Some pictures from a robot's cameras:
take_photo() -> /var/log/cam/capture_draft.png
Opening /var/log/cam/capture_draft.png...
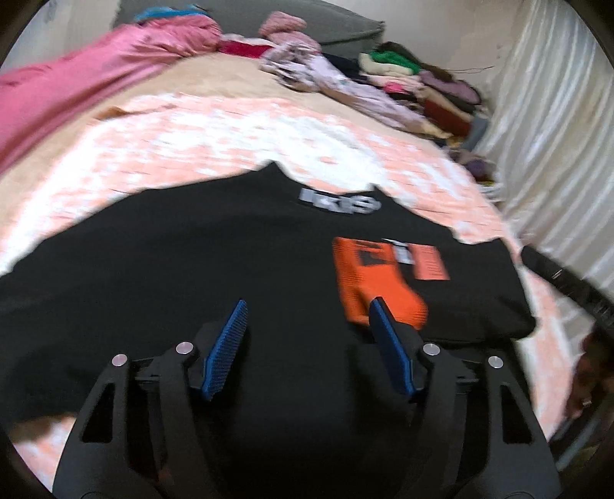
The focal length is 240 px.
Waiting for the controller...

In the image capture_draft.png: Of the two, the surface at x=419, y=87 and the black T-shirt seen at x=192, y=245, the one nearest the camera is the black T-shirt seen at x=192, y=245.
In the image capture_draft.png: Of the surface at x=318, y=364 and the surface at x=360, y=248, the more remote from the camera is the surface at x=360, y=248.
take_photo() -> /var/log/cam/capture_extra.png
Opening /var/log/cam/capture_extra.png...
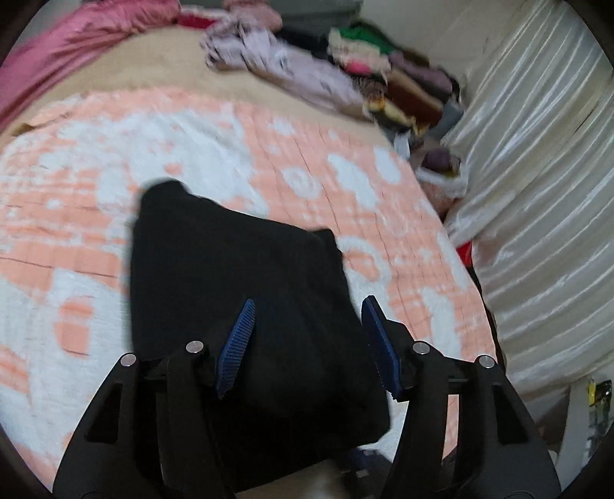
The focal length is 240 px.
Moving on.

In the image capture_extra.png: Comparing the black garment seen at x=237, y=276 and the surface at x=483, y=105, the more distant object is the surface at x=483, y=105.
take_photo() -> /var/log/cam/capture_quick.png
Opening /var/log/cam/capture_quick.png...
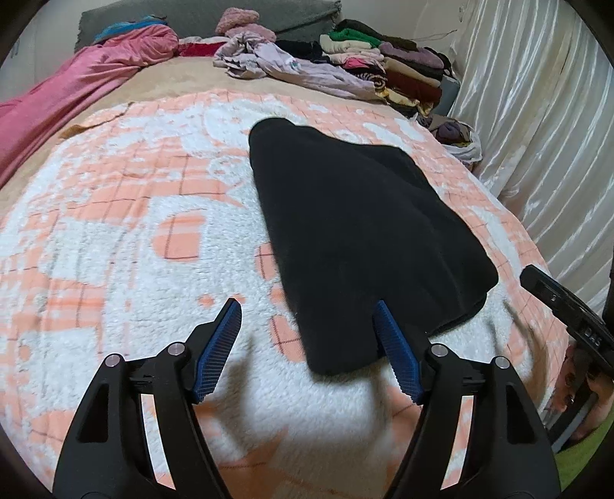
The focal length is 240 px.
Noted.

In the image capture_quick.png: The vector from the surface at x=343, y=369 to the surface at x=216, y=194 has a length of 191 millimetres.
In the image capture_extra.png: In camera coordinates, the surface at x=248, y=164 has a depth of 317 millimetres.
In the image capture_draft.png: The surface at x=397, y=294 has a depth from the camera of 166 millimetres.
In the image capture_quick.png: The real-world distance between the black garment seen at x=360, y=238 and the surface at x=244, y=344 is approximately 102 millimetres.
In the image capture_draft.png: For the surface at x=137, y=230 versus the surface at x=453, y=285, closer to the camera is the surface at x=137, y=230.
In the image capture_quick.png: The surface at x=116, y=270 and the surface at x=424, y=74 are 1993 millimetres apart.
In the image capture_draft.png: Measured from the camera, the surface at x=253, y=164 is 257 millimetres away.
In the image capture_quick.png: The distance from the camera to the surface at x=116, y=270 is 139 millimetres.
